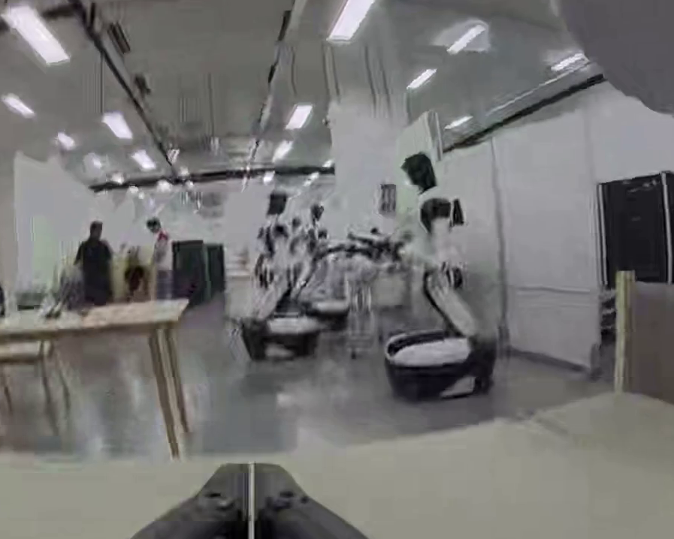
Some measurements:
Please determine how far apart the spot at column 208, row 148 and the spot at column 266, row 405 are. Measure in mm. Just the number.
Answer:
6931
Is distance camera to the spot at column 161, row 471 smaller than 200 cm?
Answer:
Yes
